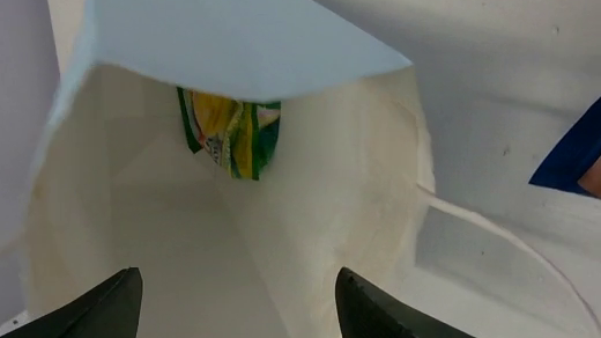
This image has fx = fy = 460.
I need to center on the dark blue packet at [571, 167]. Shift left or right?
Right

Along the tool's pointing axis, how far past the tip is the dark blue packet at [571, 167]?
~6.0 centimetres

